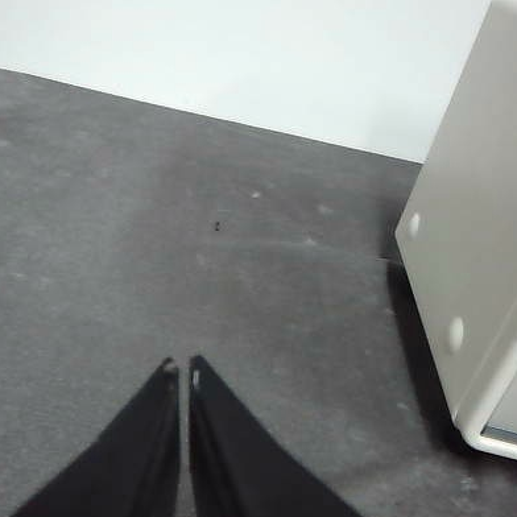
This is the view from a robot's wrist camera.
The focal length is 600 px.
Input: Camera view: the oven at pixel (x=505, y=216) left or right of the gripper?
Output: Right
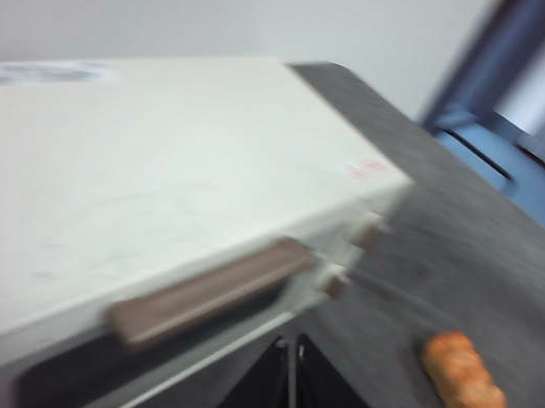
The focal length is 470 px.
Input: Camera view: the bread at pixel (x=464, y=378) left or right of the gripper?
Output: Right
